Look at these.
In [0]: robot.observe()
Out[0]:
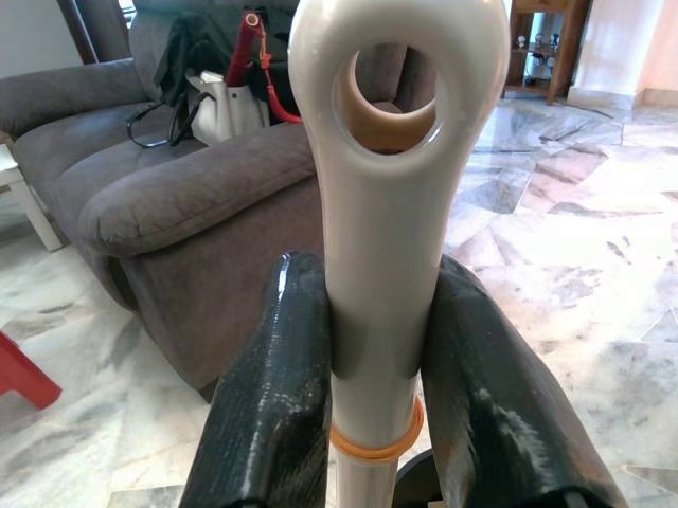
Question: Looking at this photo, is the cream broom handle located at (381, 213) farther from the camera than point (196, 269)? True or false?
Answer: False

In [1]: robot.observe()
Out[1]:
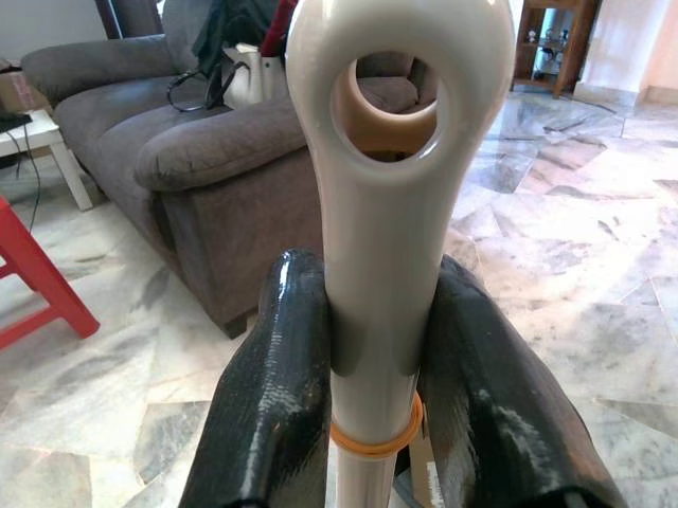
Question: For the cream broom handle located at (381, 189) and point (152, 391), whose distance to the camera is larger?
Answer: Point (152, 391)

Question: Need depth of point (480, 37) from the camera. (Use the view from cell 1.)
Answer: Roughly 7.3 centimetres

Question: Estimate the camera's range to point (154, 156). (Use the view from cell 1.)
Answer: Roughly 82.9 centimetres

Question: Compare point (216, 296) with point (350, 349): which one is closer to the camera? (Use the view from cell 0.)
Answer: Point (350, 349)

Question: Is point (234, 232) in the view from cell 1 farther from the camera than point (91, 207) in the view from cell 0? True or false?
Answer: True

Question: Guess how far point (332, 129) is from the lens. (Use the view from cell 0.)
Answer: Roughly 6.1 centimetres

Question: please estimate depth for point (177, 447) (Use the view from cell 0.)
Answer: Roughly 90.8 centimetres

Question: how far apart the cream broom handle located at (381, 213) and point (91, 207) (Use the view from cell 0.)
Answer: Roughly 79.7 centimetres

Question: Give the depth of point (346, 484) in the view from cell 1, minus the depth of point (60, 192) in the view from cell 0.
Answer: -98.9 centimetres

